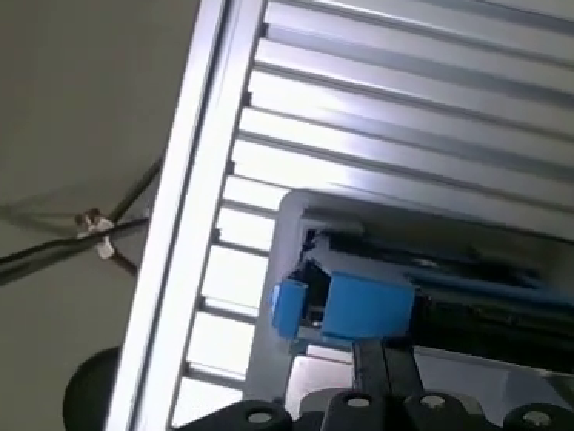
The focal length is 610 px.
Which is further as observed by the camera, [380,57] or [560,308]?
[380,57]

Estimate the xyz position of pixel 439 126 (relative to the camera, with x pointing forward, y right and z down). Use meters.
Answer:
(0.334, 0.085, -0.049)

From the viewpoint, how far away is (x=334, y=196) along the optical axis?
340mm

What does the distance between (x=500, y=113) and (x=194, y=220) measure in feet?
0.600

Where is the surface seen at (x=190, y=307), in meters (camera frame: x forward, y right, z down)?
(0.358, -0.055, 0.052)

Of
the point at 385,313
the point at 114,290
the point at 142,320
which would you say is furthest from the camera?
the point at 114,290

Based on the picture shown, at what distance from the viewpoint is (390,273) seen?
8.12 inches

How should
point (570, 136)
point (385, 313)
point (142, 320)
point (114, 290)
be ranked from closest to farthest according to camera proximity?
1. point (385, 313)
2. point (570, 136)
3. point (142, 320)
4. point (114, 290)

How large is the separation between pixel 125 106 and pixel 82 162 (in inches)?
5.38

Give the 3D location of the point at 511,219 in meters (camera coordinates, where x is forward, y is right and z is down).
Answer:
(0.334, 0.126, 0.002)

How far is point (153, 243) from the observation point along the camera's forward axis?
14.09 inches

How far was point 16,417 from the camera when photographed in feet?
4.175

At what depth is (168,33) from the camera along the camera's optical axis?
116.4 cm

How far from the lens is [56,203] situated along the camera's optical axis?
1.216m

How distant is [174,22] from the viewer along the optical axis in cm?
116.1

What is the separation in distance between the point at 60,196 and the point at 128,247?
0.174 metres

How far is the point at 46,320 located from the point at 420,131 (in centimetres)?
108.9

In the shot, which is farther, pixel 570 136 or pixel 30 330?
pixel 30 330

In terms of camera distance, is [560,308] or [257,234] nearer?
[560,308]

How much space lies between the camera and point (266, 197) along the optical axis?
347 millimetres

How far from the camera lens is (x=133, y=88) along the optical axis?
1.180m

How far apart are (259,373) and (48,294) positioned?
0.999 m

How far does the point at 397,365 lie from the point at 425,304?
4.5cm
